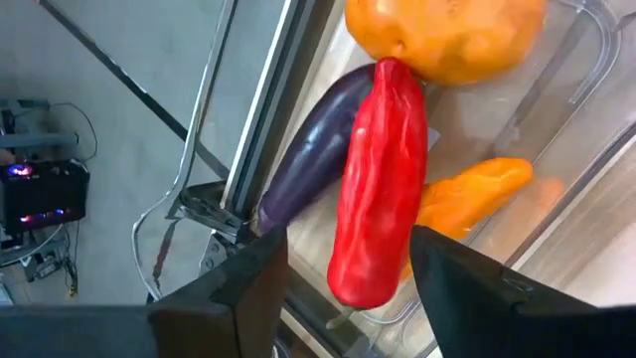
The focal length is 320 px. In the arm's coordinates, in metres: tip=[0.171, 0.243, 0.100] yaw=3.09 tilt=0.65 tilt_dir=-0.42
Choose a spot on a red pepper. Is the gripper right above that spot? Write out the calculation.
Red pepper: at (381, 189)
Going straight down, the gripper lands at: (407, 210)
Gap right in the image ≈ -0.010 m
Gap up in the image ≈ 0.011 m
Image right, in the arm's axes = (cos(yaw), sin(yaw)) = (cos(3.09), sin(3.09)) = (-0.999, 0.052)
Image up, in the arm's axes = (-sin(yaw), cos(yaw)) = (-0.052, -0.999)
Move = gap right × image right + gap up × image up = -0.010 × (-0.999, 0.052) + 0.011 × (-0.052, -0.999) = (0.009, -0.012) m
Goal = tip + move = (0.171, 0.243) + (0.009, -0.012) = (0.180, 0.231) m
Distance to move = √(0.009² + (-0.012)²) = 0.015 m
Lined up (within 0.02 m)? 0.015 < 0.02, so yes
